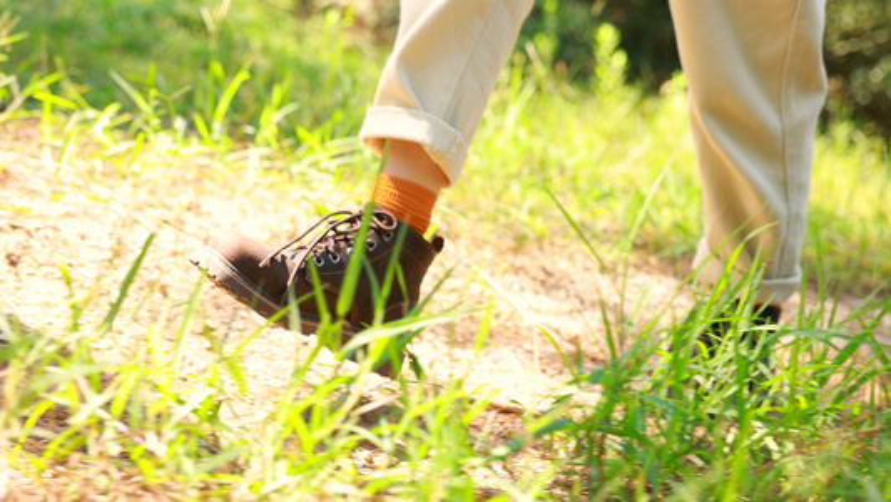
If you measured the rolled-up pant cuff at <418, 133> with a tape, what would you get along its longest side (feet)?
At full length, the rolled-up pant cuff at <418, 133> measures close to 0.4 feet.
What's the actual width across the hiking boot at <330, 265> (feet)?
Side to side, the width of the hiking boot at <330, 265> is about 0.4 feet.
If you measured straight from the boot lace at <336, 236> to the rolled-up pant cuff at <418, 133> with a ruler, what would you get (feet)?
The Euclidean distance from the boot lace at <336, 236> to the rolled-up pant cuff at <418, 133> measures 0.5 feet.
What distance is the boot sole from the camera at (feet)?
From the lens, the boot sole is about 4.3 feet away.
